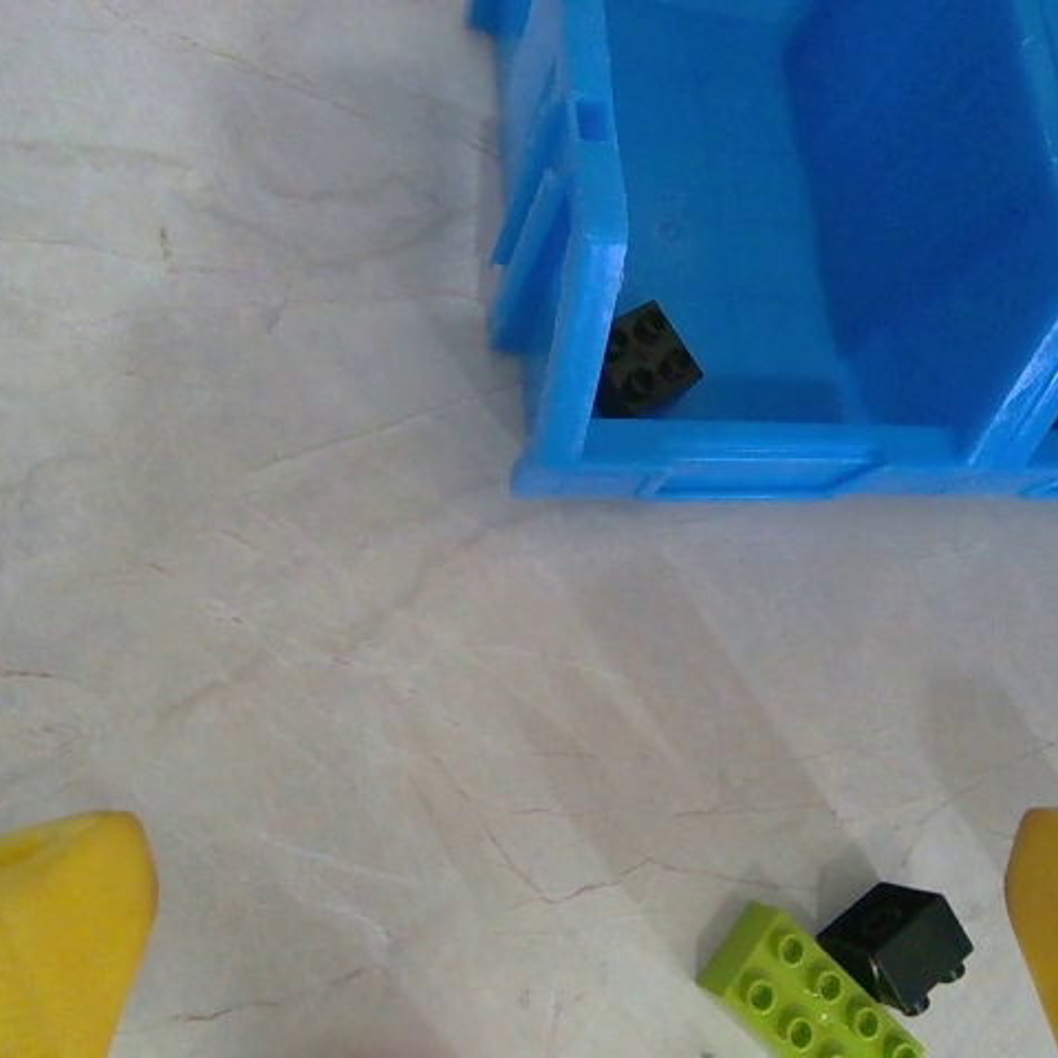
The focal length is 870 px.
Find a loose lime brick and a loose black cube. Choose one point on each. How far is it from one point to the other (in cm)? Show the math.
Loose lime brick: pixel (805, 988), depth ~ 25.5 cm
Loose black cube: pixel (898, 944), depth ~ 25.5 cm
Difference across the image ~ 3.0 cm
Depth difference = 25.5 - 25.5 = 0.0 cm
Total distance = sqrt(difference across the image**2 + depth difference**2) = sqrt(3.0**2 + 0.0**2) = 3.0 cm
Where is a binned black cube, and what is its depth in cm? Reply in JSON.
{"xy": [644, 358], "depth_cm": 29.2}
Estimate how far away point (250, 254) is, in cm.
28.5
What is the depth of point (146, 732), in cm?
24.1
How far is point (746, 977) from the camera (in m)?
0.25
